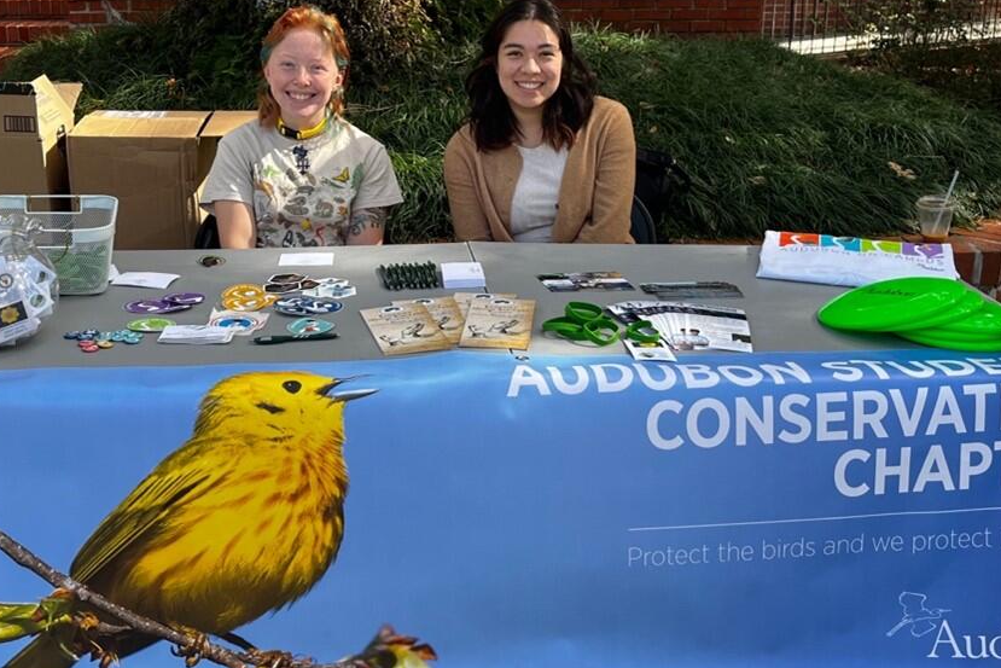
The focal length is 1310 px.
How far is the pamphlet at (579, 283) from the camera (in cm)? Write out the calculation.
Edges: (540, 283), (628, 280)
Real span ≈ 19.3 cm
Apparent span = √((628 − 540)² + (283 − 280)²) = 88 px
Depth = focal length × real span / apparent span = 1310 × 19.3 / 88 = 287.3 cm
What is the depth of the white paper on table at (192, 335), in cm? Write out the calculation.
Edges: (159, 334), (234, 335)
Real span ≈ 14.4 cm
Apparent span = √((234 − 159)² + (335 − 334)²) = 75 px
Depth = focal length × real span / apparent span = 1310 × 14.4 / 75 = 251.5 cm
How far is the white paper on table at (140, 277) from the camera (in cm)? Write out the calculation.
Edges: (110, 272), (177, 280)
Real span ≈ 14.6 cm
Apparent span = √((177 − 110)² + (280 − 272)²) = 67 px
Depth = focal length × real span / apparent span = 1310 × 14.6 / 67 = 285.5 cm
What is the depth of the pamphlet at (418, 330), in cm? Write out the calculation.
Edges: (368, 329), (464, 317)
Real span ≈ 18.7 cm
Apparent span = √((464 − 368)² + (329 − 317)²) = 97 px
Depth = focal length × real span / apparent span = 1310 × 18.7 / 97 = 252.5 cm
